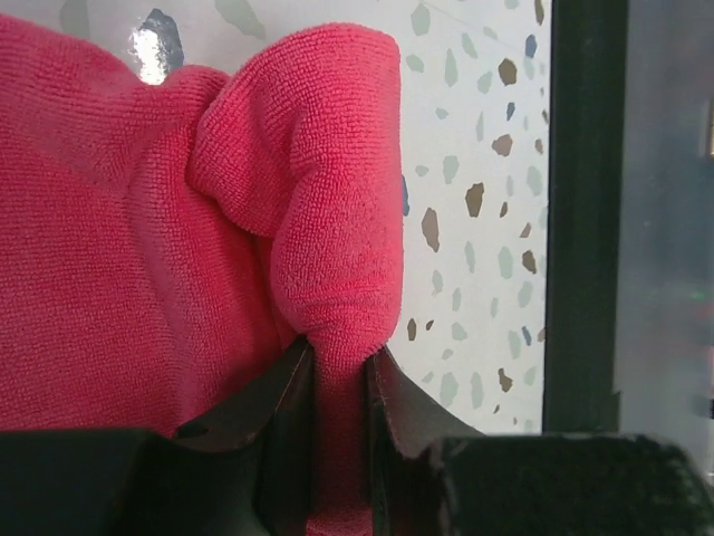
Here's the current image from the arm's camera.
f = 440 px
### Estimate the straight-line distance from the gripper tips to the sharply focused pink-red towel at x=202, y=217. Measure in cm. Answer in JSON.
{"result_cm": 6.1}

